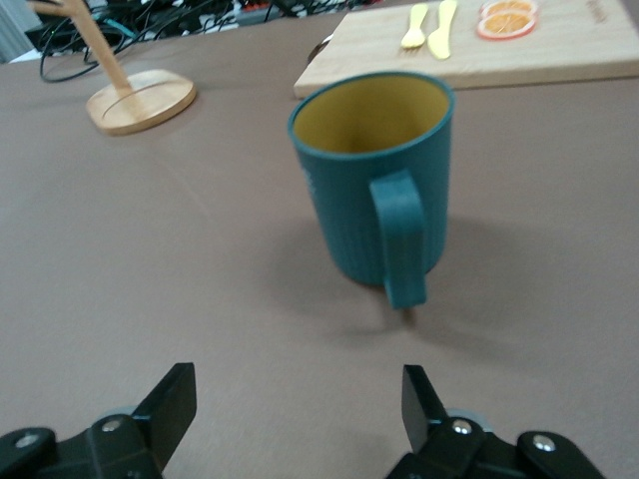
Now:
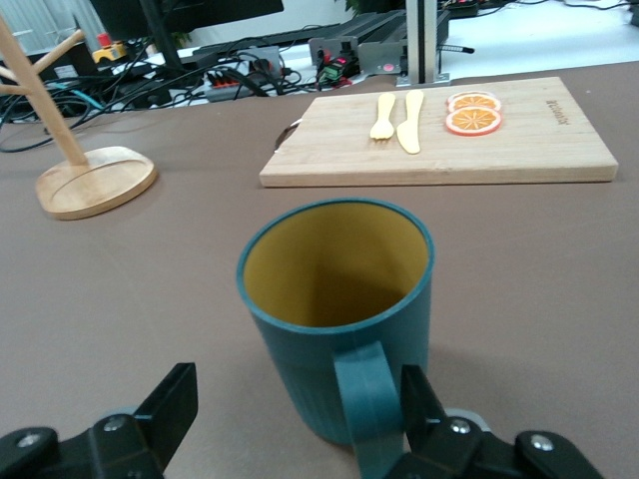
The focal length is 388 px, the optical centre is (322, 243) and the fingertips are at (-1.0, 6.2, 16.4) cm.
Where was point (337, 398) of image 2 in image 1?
[372, 220]
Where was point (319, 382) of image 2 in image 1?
[357, 214]
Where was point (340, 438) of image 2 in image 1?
[372, 277]
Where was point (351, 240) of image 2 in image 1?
[382, 111]
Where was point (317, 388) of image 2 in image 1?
[354, 222]
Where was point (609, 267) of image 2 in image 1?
[626, 150]
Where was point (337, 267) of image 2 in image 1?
[371, 135]
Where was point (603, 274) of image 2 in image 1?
[619, 156]
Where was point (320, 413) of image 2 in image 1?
[356, 251]
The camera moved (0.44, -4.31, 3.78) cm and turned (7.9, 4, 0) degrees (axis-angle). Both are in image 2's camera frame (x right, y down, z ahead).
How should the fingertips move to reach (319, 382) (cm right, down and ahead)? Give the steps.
Same point in image 1: (357, 214)
Lens distortion: small
Without the rotation = (357, 214) rotated by (-7.9, -4, 0) degrees = (330, 268)
Shift in y = 268 − 382 = -114 px
Pixels from centre = 268 − 243 = 25 px
Depth = (focal length × move down − pixels from centre × move ahead) / shift = (388 × (-4.31) − 25 × 3.78) / (-114) = (-1672.28 − 94.5) / (-114) = -1766.78 / (-114) = 15.5 cm
Right of the camera = (x − centre x) × depth / focal length = (319 − 322) × 15.5 / 388 = -0.1 cm
Down from the camera = (y − centre y) × depth / focal length = (382 − 243) × 15.5 / 388 = 5.6 cm
From the fingertips = (right, down, depth) − fingertips = (-0.1, 5.6, 15.5) − (-1.0, 6.2, 16.4) = (0.9, -0.6, -0.9) cm
Between the fingers? yes
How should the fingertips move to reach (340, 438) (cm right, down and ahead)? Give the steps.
Same point in image 1: (372, 277)
Lens distortion: small
Without the rotation = (372, 277) rotated by (-7.9, -4, 0) degrees = (345, 332)
Shift in y = 332 − 438 = -106 px
Pixels from centre = 332 − 243 = 89 px
Depth = (focal length × move down − pixels from centre × move ahead) / shift = (388 × (-4.31) − 89 × 3.78) / (-106) = (-1672.28 − 336.42) / (-106) = -2008.7 / (-106) = 18.9 cm
Right of the camera = (x − centre x) × depth / focal length = (340 − 322) × 18.9 / 388 = 0.9 cm
Down from the camera = (y − centre y) × depth / focal length = (438 − 243) × 18.9 / 388 = 9.5 cm
From the fingertips = (right, down, depth) − fingertips = (0.9, 9.5, 18.9) − (-1.0, 6.2, 16.4) = (1.9, 3.3, 2.5) cm
Between the fingers? no
